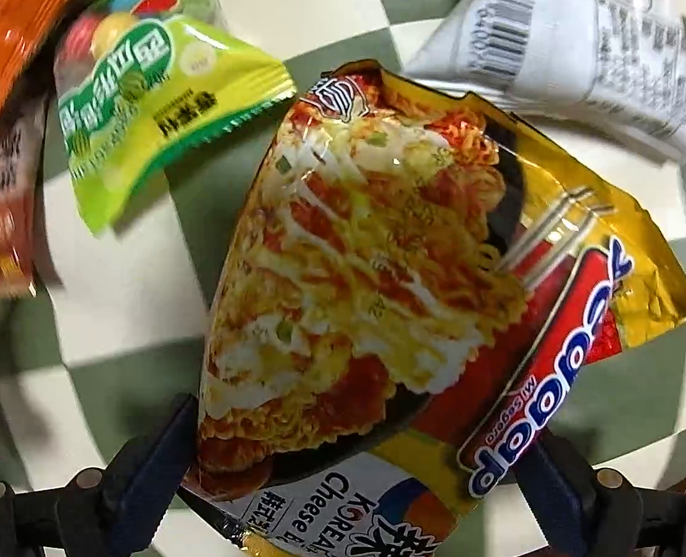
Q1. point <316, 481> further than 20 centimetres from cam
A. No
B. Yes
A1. A

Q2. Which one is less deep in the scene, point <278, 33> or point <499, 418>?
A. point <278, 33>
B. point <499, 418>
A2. B

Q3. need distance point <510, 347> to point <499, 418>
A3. 1.4 centimetres

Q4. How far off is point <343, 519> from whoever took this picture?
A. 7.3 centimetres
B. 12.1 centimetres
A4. A

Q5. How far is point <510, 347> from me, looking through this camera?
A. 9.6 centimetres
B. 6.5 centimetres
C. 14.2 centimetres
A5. B

